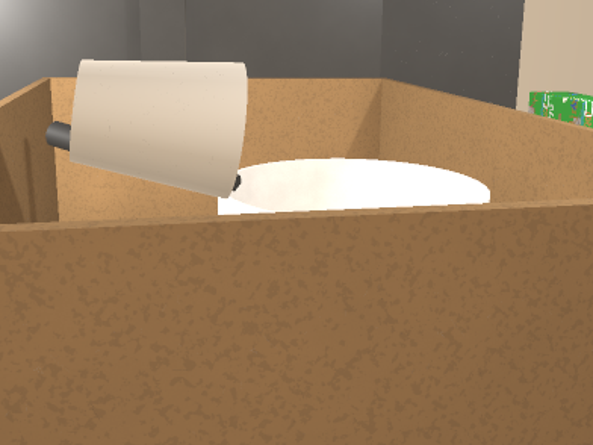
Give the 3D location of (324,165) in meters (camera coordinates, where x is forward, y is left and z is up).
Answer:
(0.606, -0.025, 0.050)

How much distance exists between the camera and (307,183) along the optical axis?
23.86 inches

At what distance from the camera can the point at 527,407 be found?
0.275 m

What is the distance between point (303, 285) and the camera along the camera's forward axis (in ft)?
0.789

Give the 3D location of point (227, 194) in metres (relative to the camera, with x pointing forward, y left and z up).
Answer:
(0.448, 0.044, 0.018)

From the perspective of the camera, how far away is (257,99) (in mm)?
811

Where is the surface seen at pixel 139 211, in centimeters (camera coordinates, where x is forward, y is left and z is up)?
(82.0, 18.4, 1.4)

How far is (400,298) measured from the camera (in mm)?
250

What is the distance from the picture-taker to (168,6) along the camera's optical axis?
33.58 inches

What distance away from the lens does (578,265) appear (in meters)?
0.262

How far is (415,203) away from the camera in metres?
0.594

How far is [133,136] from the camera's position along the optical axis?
1.356 ft
